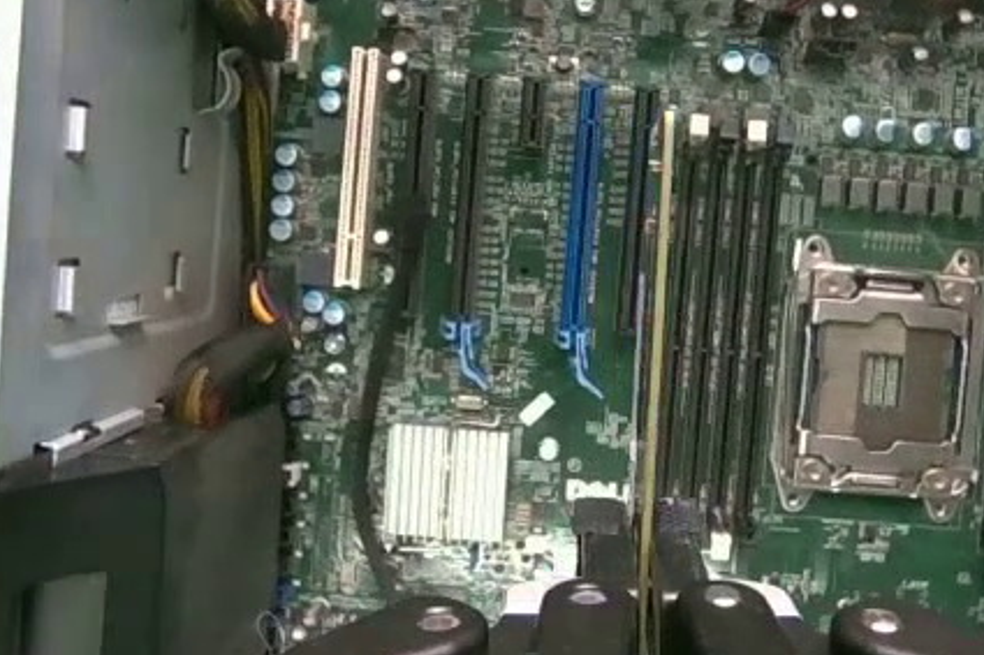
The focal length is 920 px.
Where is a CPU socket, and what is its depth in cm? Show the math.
Position in the image: (876, 343)
Edges: (869, 493), (887, 269)
Size in the image = sqrt((887 - 869)^2 + (493 - 269)^2) = 225 px
True size ≈ 8.3 cm
Distance from the camera = focal length * true size / size in the image = 920 * 8.3 / 225 = 33.9 cm
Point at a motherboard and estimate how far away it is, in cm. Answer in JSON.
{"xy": [846, 190], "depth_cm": 33.8}
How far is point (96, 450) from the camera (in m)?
0.230
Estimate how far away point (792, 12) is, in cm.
32.0
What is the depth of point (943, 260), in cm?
34.0
